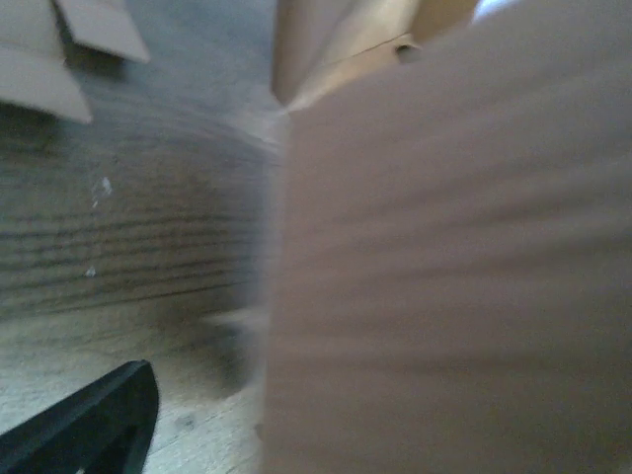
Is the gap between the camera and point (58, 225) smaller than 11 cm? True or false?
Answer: false
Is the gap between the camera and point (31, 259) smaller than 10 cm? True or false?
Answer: false
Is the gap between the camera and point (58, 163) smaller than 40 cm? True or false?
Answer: true
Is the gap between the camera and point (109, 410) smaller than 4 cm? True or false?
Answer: false
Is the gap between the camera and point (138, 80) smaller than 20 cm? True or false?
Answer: false
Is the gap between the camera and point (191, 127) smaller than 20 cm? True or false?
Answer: false
